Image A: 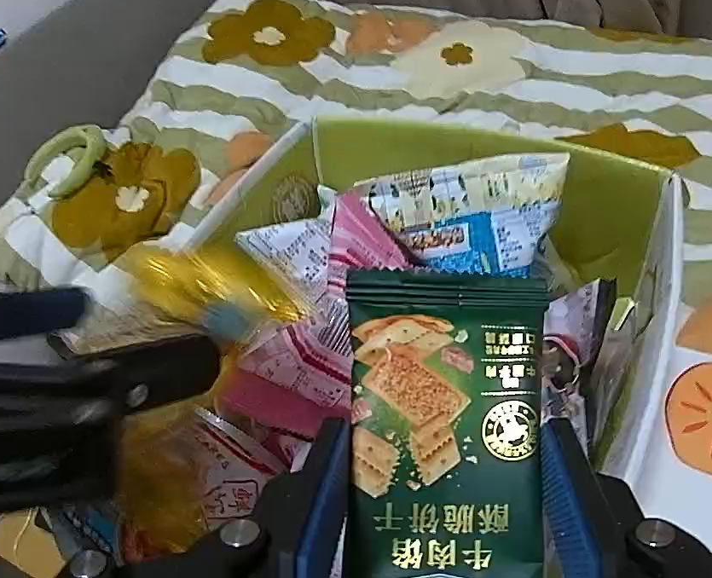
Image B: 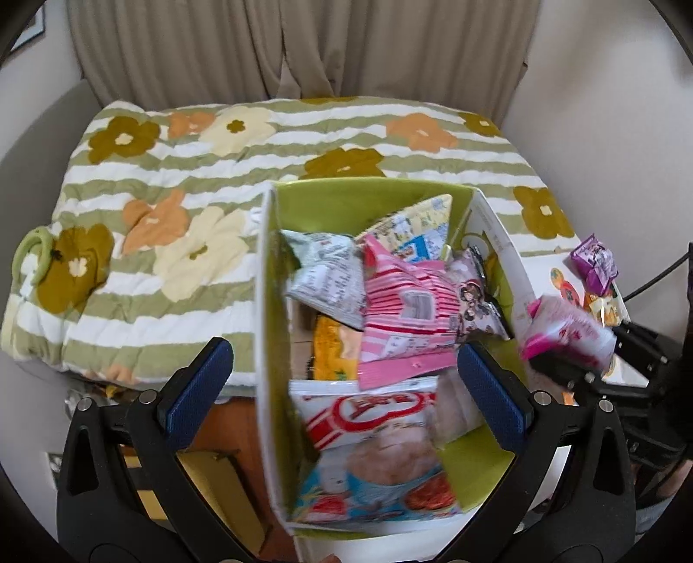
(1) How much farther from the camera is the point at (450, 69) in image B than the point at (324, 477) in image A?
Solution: 90.1 cm.
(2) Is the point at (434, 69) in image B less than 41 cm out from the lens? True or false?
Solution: False.
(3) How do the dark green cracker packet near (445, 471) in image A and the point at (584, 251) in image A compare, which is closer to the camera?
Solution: The dark green cracker packet near (445, 471) in image A.
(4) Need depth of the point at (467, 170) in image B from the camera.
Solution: 81.9 cm.
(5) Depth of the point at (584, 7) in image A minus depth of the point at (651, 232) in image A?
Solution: 76.3 cm.
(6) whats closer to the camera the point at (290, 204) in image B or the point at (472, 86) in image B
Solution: The point at (290, 204) in image B.
